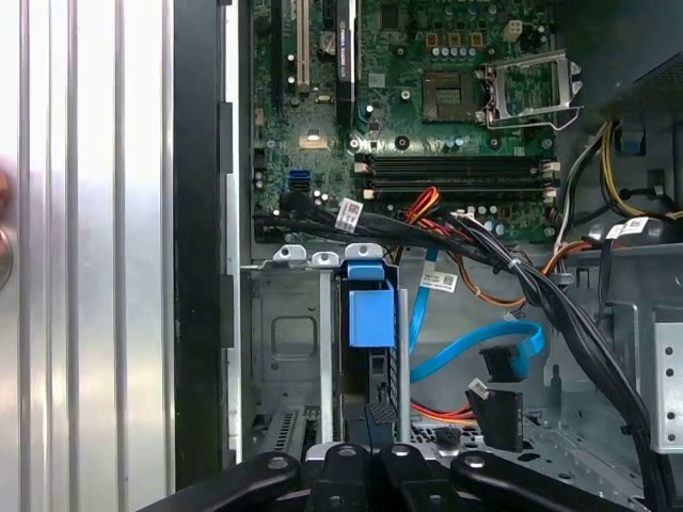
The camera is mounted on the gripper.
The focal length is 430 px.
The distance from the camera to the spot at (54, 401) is 0.35 metres.
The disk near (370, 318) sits 0.20 metres from the camera.
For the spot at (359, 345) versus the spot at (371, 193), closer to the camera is the spot at (359, 345).
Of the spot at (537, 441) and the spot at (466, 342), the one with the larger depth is the spot at (537, 441).
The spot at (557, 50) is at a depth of 0.34 metres.
